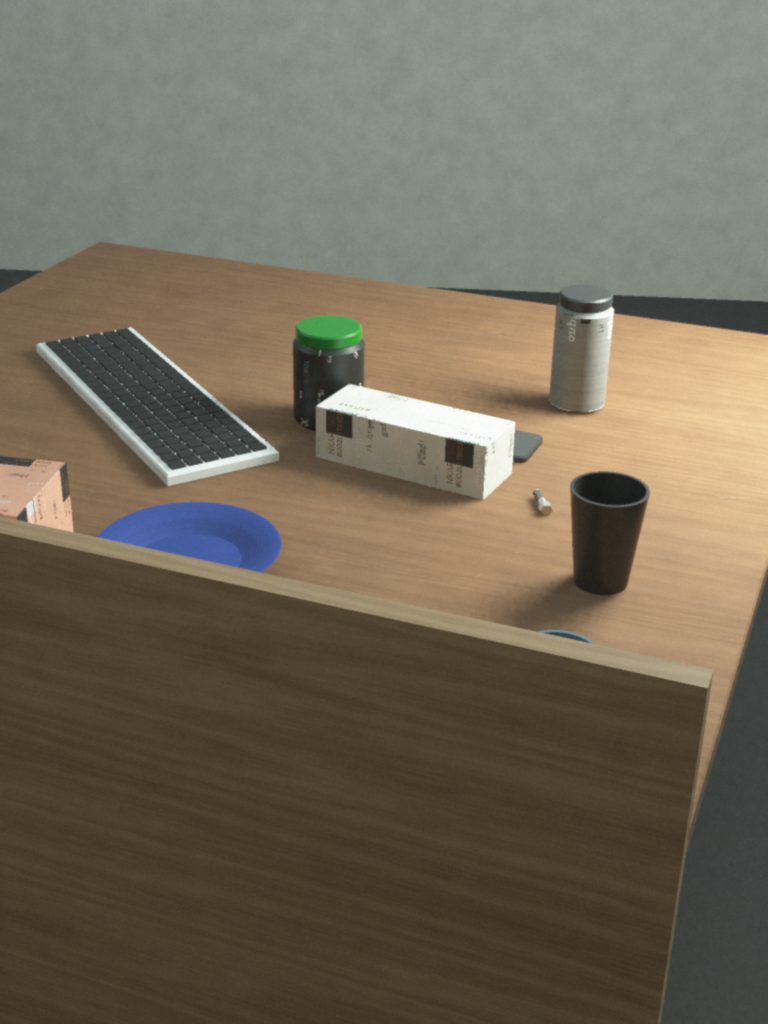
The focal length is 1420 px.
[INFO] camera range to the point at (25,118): 4.60 metres.
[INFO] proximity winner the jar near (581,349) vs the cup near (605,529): The cup.
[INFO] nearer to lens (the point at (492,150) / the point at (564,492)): The point at (564,492).
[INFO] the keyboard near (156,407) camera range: 1.63 metres.
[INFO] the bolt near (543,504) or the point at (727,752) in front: The bolt near (543,504).
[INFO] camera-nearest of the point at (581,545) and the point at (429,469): The point at (581,545).
